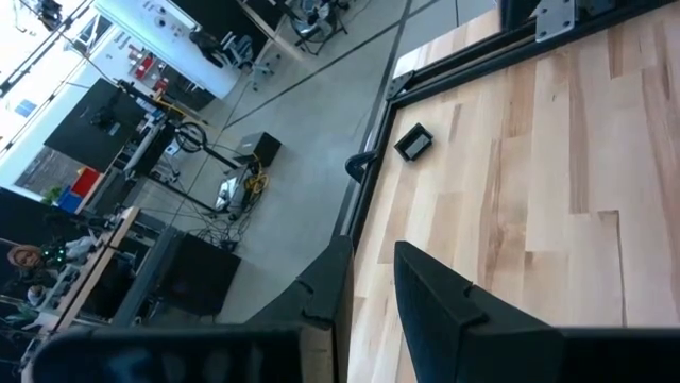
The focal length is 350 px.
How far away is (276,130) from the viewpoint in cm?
364.9

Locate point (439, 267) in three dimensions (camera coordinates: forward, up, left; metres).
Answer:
(0.084, -0.018, -0.024)

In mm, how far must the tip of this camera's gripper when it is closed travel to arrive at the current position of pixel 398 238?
432

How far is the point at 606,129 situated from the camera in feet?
1.29

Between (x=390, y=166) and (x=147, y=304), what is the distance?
2753 millimetres

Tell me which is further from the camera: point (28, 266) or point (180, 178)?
point (180, 178)

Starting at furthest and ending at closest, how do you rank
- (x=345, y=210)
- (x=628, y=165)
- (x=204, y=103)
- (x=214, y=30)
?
(x=204, y=103)
(x=214, y=30)
(x=345, y=210)
(x=628, y=165)

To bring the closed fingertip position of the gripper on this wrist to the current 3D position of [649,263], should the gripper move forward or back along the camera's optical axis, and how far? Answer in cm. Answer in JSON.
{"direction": "forward", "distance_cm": 19.5}

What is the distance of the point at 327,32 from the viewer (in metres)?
4.02

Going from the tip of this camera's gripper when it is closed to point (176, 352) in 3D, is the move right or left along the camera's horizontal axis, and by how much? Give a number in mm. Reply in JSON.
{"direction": "left", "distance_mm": 28}

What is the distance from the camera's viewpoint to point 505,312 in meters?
0.06

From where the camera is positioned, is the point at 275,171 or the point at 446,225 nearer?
the point at 446,225

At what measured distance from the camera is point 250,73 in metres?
5.32

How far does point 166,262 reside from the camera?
2.48m

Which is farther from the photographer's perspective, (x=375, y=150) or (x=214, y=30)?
(x=214, y=30)

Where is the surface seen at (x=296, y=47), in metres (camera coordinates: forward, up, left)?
(4.680, 2.006, 0.628)

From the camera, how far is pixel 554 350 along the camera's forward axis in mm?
38

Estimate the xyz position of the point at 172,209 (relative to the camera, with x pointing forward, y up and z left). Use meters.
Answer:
(4.144, -0.175, 2.060)

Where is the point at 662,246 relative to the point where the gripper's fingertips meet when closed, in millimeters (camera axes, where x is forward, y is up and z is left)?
(195, -27, -276)

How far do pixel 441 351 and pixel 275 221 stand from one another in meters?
2.69

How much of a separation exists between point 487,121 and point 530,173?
5.07 inches

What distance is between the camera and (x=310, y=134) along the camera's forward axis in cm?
304.8

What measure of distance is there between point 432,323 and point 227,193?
340.2 centimetres

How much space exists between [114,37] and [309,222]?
15.415ft

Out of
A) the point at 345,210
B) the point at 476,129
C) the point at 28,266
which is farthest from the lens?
the point at 28,266

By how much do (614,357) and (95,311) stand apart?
3.22m

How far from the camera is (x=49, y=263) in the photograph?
2.62 m
